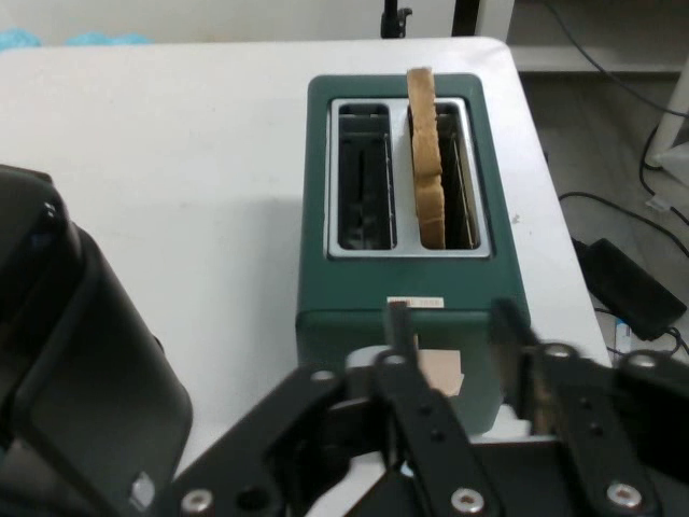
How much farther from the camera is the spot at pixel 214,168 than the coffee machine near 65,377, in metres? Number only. 0.355
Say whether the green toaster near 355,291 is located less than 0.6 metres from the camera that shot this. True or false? true
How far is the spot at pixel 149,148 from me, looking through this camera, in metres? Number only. 0.680
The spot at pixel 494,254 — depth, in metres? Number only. 0.370
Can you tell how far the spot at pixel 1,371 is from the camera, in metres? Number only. 0.273
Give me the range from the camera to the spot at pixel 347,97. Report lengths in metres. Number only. 0.454
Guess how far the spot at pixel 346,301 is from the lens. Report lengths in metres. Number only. 0.348
